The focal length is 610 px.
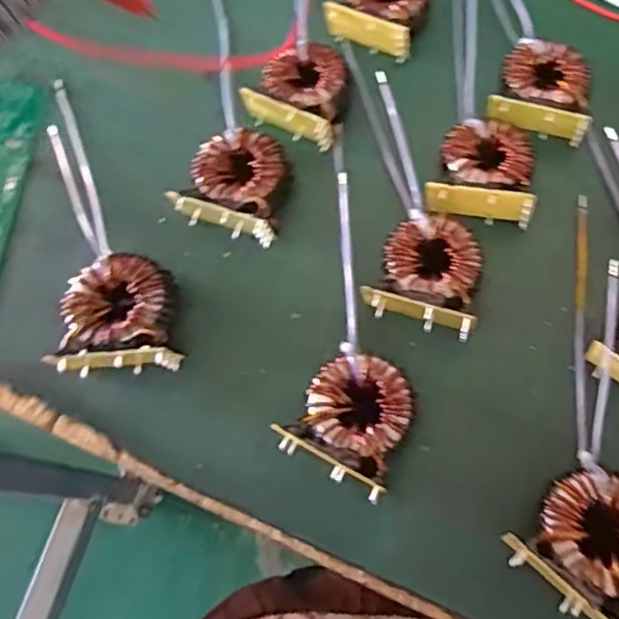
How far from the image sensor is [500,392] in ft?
1.39

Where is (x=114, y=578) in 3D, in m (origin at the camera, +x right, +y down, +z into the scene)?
(-0.281, 0.393, 1.075)

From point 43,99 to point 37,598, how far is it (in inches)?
24.56

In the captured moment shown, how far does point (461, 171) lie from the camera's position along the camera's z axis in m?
0.43

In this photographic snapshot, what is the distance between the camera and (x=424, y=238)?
41.9cm

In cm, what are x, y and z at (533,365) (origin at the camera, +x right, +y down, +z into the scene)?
(15.9, 3.7, 42.1)

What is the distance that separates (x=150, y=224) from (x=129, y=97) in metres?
0.14

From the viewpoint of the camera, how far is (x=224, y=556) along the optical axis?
3.676ft

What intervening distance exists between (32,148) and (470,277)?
0.38 m

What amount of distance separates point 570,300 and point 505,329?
0.05 metres

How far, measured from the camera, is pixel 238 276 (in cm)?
47.6

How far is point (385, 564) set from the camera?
0.40 m

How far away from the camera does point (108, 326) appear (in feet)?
1.43

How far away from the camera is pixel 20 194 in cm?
52.0

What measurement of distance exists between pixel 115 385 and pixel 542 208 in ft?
1.10

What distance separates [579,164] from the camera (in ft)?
1.49

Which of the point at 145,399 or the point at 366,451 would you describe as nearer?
the point at 366,451

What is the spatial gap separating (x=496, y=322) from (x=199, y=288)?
219 mm

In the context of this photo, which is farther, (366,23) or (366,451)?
(366,23)

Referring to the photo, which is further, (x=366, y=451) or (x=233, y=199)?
(x=233, y=199)

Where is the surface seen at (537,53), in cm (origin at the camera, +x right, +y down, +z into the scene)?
(18.6, -20.9, 44.9)
